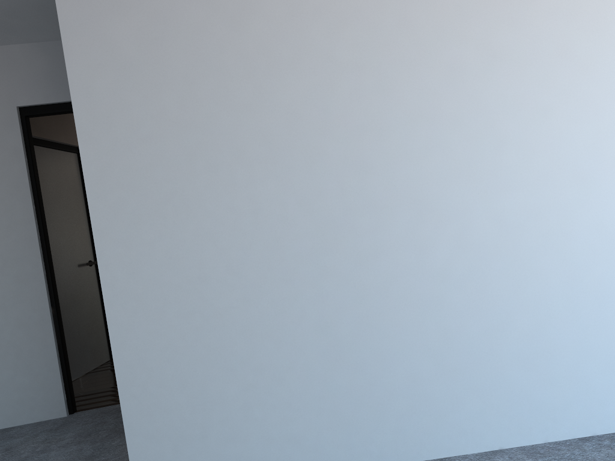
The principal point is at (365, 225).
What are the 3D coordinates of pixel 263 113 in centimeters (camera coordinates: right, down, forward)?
(-42, -46, 217)

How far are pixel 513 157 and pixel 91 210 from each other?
5.76ft

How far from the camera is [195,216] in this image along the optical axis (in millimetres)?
2181

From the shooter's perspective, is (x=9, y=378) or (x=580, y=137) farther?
(x=9, y=378)

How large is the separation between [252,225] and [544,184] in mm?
1218

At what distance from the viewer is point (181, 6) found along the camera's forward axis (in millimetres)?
2160

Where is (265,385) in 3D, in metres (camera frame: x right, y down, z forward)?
(-0.42, 0.67, 2.20)

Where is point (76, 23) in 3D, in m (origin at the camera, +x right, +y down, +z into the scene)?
(-1.18, -0.83, 2.16)

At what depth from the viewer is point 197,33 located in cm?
216

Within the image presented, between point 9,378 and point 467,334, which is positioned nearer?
point 467,334

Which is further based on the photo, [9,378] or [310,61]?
[9,378]

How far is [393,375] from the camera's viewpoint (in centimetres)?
220

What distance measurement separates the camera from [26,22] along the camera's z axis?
10.5 feet

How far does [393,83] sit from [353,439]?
1.49 metres

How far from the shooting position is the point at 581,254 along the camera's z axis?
86.3 inches

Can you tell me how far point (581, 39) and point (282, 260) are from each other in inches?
60.3

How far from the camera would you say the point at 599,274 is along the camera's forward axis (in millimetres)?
2192

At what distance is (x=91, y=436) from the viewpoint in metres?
3.09

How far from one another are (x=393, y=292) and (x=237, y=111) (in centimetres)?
98

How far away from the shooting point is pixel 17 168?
11.5ft

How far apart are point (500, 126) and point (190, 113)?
4.19 ft
